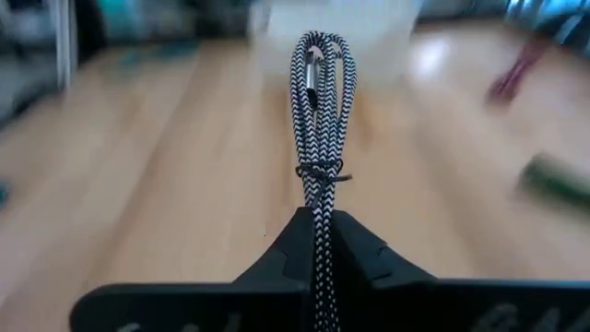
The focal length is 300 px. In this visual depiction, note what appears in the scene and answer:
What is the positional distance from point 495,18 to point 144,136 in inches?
28.28

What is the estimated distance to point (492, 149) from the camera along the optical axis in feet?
0.939

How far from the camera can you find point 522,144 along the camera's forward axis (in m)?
0.290

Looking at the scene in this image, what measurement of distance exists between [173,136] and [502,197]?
0.327 metres

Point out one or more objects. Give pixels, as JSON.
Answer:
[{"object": "small tie", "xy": [321, 171]}]

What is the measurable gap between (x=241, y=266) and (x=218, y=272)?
16 millimetres

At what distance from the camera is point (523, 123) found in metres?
0.320

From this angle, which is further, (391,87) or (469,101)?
(391,87)

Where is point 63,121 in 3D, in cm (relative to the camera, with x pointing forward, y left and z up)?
(38.4, 29.8, 6.1)

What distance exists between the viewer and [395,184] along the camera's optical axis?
257 mm

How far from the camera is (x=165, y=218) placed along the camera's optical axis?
9.58 inches

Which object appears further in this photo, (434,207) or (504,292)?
(434,207)

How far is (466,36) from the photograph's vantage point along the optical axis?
0.549m

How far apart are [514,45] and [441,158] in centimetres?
37.5

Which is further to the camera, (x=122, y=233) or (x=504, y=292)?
(x=122, y=233)

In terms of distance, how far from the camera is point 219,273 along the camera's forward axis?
201mm

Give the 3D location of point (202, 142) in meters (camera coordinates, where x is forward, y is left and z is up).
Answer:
(0.326, 0.099, 0.028)

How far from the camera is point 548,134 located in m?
0.301
